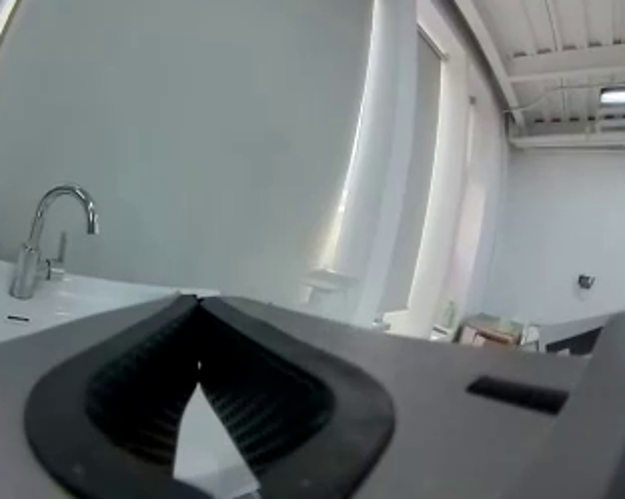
Between the surface at (217, 7) and the surface at (411, 203), the greater distance from the camera belongs to the surface at (411, 203).
From the surface at (217, 7) to the faucet at pixel (27, 275) it is 40.1 in.
The camera is separated from the faucet at pixel (27, 275) by 16.9 in.
